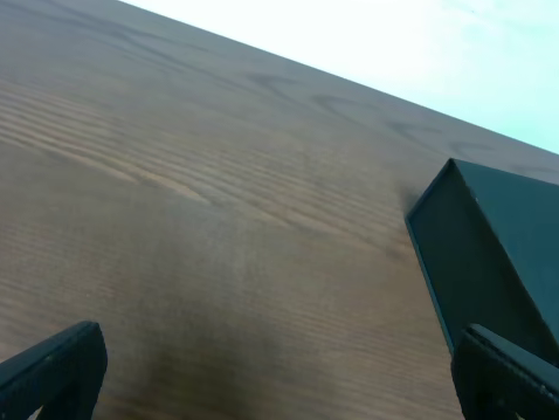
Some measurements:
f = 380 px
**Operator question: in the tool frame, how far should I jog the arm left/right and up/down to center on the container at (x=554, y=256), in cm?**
Right 20.0cm and down 7.7cm

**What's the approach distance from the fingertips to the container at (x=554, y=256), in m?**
0.158m

